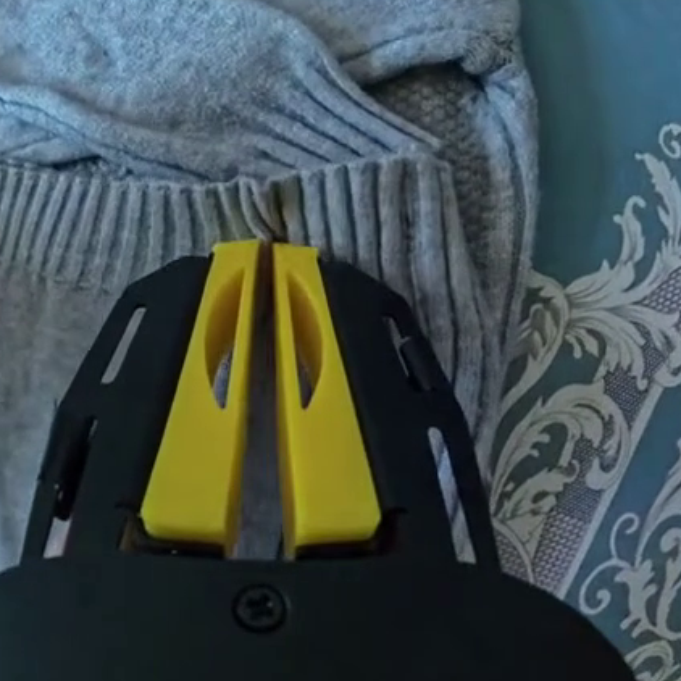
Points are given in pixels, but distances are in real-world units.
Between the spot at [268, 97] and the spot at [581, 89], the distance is 176 millimeters.
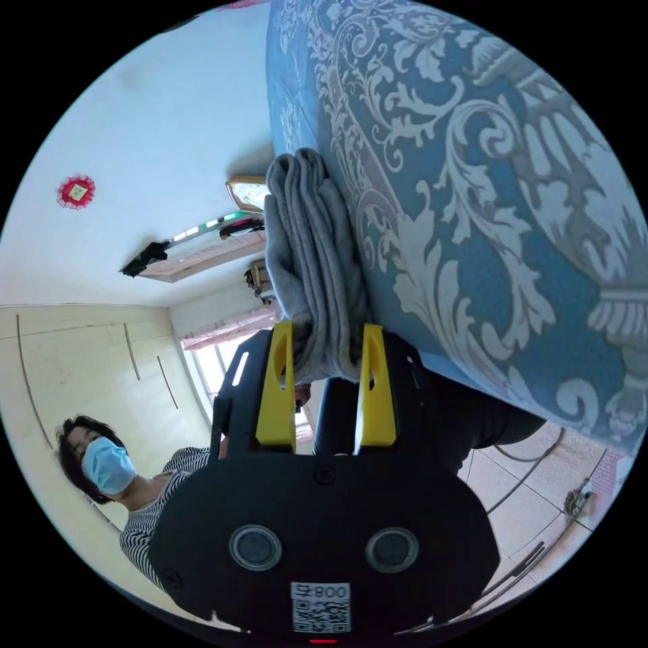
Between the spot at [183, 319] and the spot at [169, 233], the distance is 3069 millimeters.
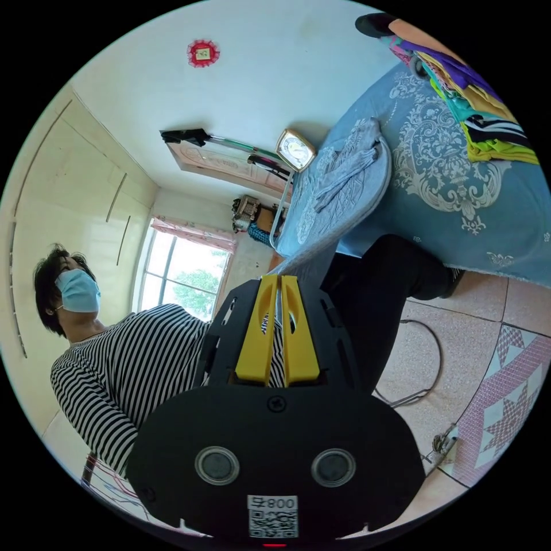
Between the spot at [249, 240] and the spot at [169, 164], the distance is 2577 millimeters.
